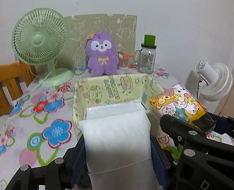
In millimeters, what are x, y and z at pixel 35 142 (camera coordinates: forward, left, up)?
(245, 206, -113)

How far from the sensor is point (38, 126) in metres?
0.289

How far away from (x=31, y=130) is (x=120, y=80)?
0.283 m

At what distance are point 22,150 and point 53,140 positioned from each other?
0.092 metres

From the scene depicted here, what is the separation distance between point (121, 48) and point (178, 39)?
372 mm

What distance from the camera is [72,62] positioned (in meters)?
0.618

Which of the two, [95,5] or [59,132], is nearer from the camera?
[59,132]

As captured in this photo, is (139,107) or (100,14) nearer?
(139,107)

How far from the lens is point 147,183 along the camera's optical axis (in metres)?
0.088

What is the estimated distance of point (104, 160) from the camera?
0.094 metres

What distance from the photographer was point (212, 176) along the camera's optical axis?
0.033 meters

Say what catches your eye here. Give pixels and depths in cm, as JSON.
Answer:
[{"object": "purple plush toy", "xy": [102, 55], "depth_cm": 51.3}, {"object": "white soft pack", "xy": [118, 145], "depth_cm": 9.9}, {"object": "green cap", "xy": [149, 40], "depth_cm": 50.4}, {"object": "white fan", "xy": [214, 81], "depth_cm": 61.2}, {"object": "cartoon pack", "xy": [178, 105], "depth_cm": 12.5}, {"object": "cotton-swab cup", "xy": [123, 62], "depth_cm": 59.5}]

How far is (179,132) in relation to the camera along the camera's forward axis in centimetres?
8.9

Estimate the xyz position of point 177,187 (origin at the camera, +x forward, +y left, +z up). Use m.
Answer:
(0.047, -0.033, -0.049)

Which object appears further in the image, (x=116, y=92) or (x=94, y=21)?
(x=94, y=21)

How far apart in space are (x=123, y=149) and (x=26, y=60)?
464 millimetres

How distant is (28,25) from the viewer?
0.285 m

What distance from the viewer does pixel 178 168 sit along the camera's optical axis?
53 millimetres
